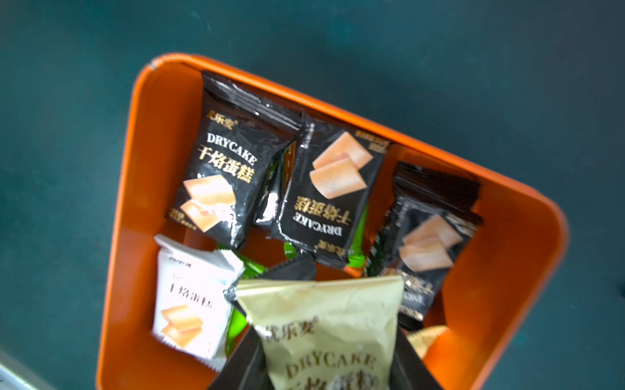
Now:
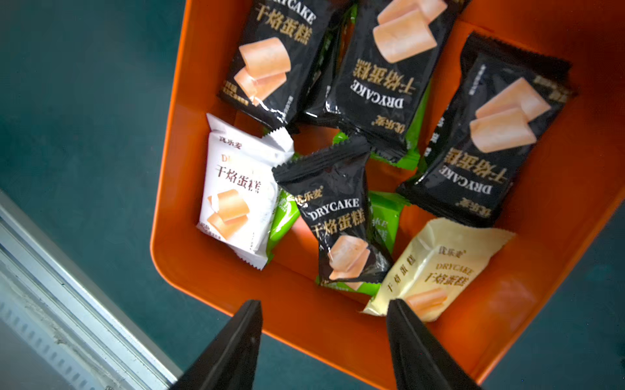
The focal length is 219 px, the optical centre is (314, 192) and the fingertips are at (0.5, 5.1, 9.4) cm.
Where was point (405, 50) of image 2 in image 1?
[340, 189]
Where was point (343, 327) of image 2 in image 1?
out of view
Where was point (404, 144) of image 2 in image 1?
[345, 260]
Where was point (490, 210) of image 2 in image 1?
[421, 313]
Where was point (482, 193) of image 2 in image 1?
[415, 301]
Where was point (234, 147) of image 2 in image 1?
[185, 265]
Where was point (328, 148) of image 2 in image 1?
[277, 265]
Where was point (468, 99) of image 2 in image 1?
[396, 229]
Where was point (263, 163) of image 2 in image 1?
[214, 281]
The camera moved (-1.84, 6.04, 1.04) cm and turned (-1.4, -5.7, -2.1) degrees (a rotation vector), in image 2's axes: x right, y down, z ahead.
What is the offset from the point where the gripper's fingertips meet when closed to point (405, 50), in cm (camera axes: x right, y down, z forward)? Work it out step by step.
Match in image 1: (340, 189)
Lens distortion: small
Corrected for the turn = (340, 189) rotated by (1.4, 5.7, 2.1) degrees = (363, 185)
Parallax in y = 185 - 50 = 135 px
Pixels from centre = 185 - 192 = -7 px
Depth = (focal length × move down - pixels from centre × move ahead) / parallax = (219 × 6.04 - (-7) × 1.04) / 135 = (1322.76 - (-7.28)) / 135 = 1330.04 / 135 = 9.9 cm
Right of the camera ≈ 4.1 cm
Down from the camera ≈ -5.9 cm
Offset = (right, down, depth) - fingertips = (4.1, -5.9, 9.9) - (0.5, 5.1, 9.4) = (3.6, -11.0, 0.5) cm
Is that point where the fingertips would close? no
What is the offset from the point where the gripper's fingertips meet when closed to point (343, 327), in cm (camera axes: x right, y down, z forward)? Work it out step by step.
Match in image 1: out of view, so can't triangulate
Estimated depth ≈ 14.7 cm
Right of the camera ≈ 1.9 cm
Down from the camera ≈ 8.5 cm
Offset = (right, down, depth) - fingertips = (1.9, 8.5, 14.7) - (0.5, 5.1, 9.4) = (1.4, 3.4, 5.3) cm
Is that point where the fingertips would close? no
